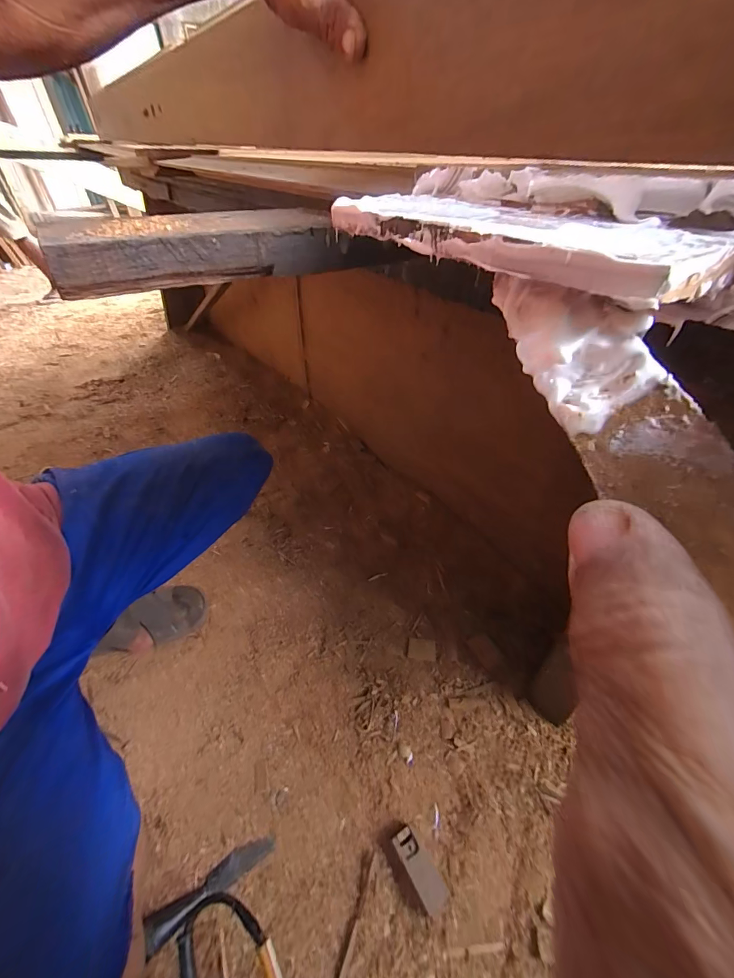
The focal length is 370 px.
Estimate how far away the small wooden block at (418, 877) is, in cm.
45.5
